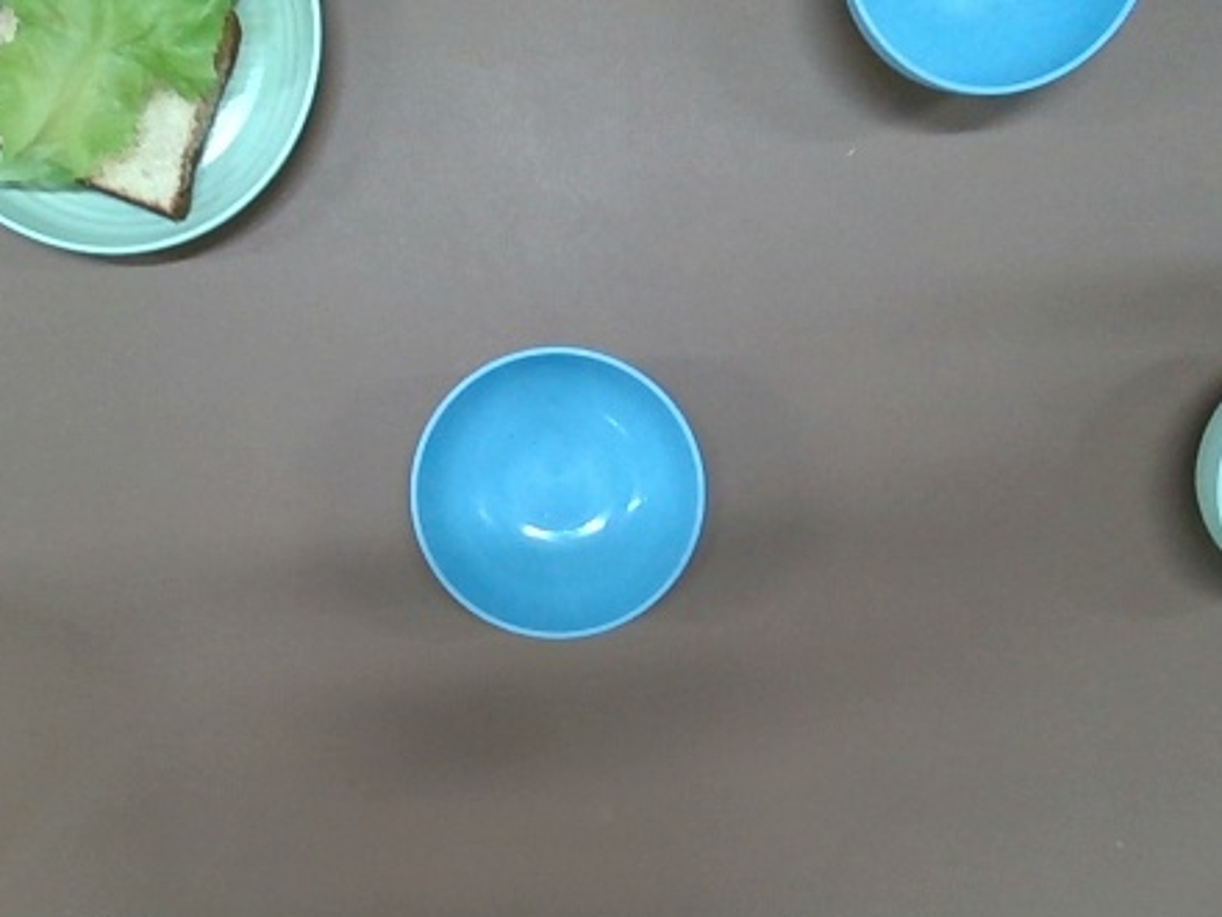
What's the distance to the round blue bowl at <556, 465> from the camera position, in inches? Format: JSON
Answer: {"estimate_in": 20.8}
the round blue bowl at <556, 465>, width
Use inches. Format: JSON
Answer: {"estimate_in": 5.3}
